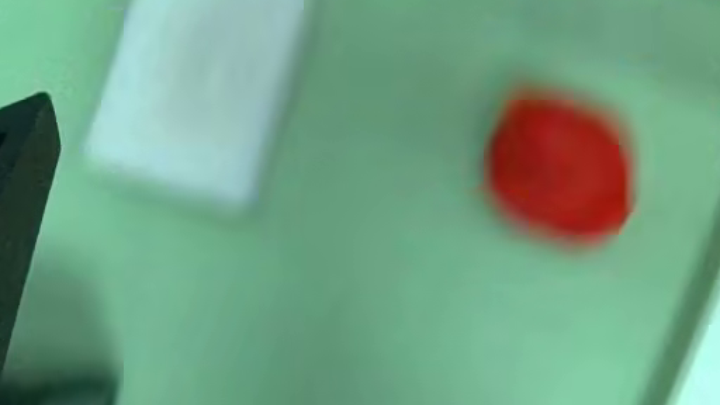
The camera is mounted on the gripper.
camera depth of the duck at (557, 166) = 27.9 centimetres
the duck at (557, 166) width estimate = 4.8 centimetres
